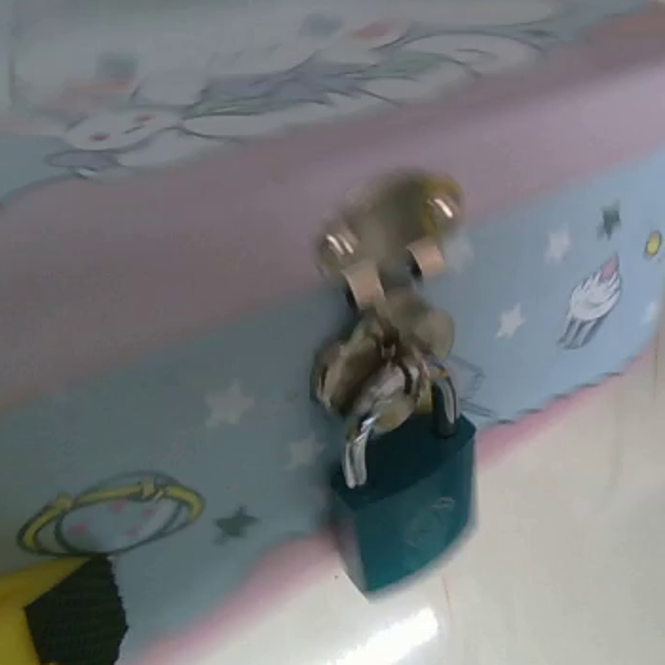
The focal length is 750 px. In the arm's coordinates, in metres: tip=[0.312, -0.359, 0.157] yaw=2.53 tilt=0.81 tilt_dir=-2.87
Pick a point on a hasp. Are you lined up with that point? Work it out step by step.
Hasp: at (390, 225)
Where the gripper would land if it went straight down: (355, 564)
Offset right in the picture ≈ -0.007 m (as if seen from straight overhead; perspective puts the point's pixel right of the landing spot)
Offset up in the picture ≈ 0.046 m
Picture right, in the arm's axes = (cos(yaw), sin(yaw)) = (cos(2.53), sin(2.53)) = (-0.819, 0.574)
Picture up, in the arm's axes = (-sin(yaw), cos(yaw)) = (-0.574, -0.819)
Move = offset right × picture right + offset up × picture up = -0.007 × (-0.819, 0.574) + 0.046 × (-0.574, -0.819) = (-0.021, -0.042) m
New position = tip + move = (0.312, -0.359) + (-0.021, -0.042) = (0.291, -0.401) m
Distance to move = √((-0.021)² + (-0.042)²) = 0.047 m
Lined up (within 0.02 m)? 0.047 ≥ 0.02, so no
